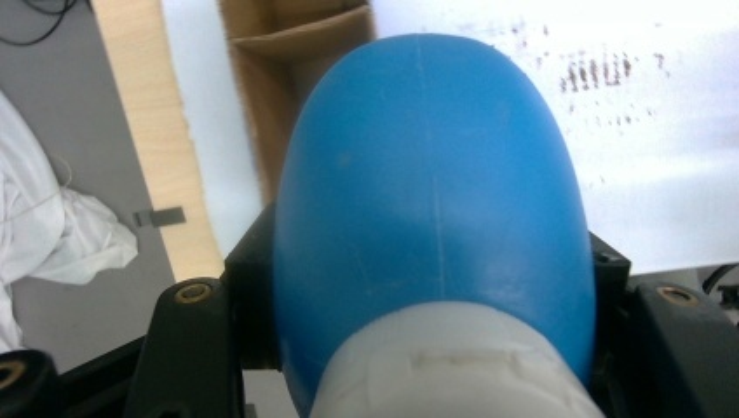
Operator: Depth of the blue plastic bottle located at (431, 218) from the viewer? Answer in millimeters. Use a full sentence.
Robot: From where the picture was taken, the blue plastic bottle located at (431, 218) is about 64 mm away.
Operator: Say the depth of the spot at pixel (250, 209). Answer in millimeters. Use a full sentence.
Robot: From where the picture was taken, the spot at pixel (250, 209) is about 462 mm away.
Operator: Find the real distance, not the image one, between the blue plastic bottle located at (431, 218) and the spot at pixel (427, 32). Answer in millimeters. Use a full sentence.
Robot: A string stretched from the blue plastic bottle located at (431, 218) to the spot at pixel (427, 32) would measure 383 mm.
Operator: How far off is the spot at pixel (84, 175) from whoever took this picture? Answer in millimeters. Use a full sentence.
Robot: From the viewpoint of this photo, the spot at pixel (84, 175) is 1165 mm away.
Operator: How far does the spot at pixel (637, 241) sit from the spot at pixel (84, 175)? Answer in millimeters. Use a full sentence.
Robot: Between the spot at pixel (84, 175) and the spot at pixel (637, 241), the distance is 1409 mm.
